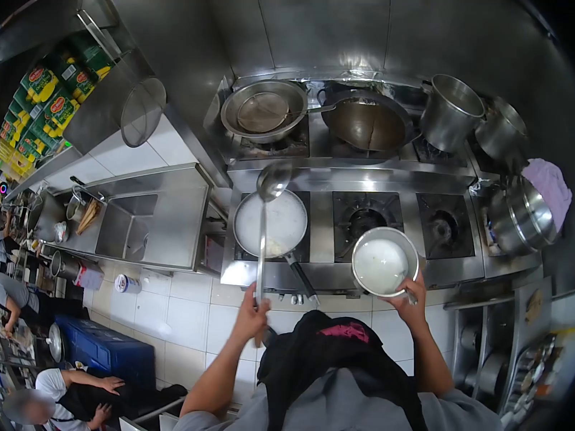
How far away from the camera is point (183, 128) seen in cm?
64.8

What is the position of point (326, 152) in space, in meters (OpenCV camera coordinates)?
(0.171, -0.273, 0.928)

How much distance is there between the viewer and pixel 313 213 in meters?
0.902

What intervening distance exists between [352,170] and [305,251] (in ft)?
1.541

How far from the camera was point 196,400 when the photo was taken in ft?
1.035

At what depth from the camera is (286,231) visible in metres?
0.791

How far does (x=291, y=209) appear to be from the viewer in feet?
2.700

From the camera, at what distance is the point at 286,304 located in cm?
120.5

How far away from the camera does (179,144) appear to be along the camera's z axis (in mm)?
961

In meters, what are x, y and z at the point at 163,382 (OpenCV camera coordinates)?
(-0.948, 1.312, 1.146)

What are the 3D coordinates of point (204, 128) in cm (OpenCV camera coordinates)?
(-29.5, -31.6, 71.7)

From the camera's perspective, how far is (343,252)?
2.699ft

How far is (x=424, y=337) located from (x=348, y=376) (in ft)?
0.758

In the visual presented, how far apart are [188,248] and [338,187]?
2.539 feet

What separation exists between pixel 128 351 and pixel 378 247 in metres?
1.670

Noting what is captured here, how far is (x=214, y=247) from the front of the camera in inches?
53.79

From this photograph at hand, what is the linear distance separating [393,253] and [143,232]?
138.1 cm

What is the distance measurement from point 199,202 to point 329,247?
0.580 m
